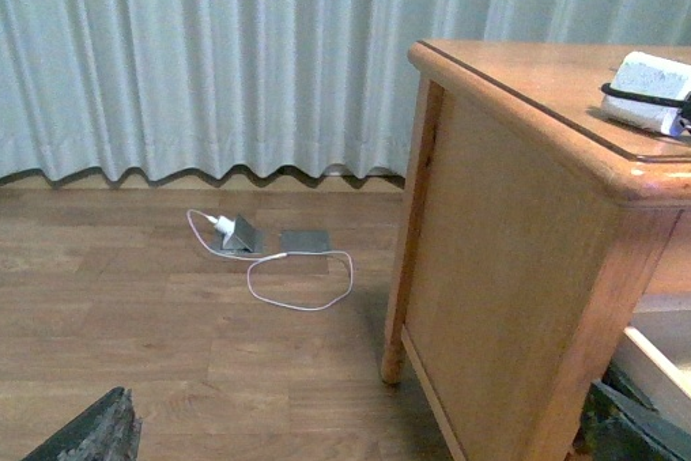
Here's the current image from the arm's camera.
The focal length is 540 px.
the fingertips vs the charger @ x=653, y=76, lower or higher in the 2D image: lower
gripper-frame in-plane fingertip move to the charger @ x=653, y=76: 20.2 centimetres to the right, then 2.4 centimetres up
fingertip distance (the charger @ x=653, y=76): 33.6 centimetres
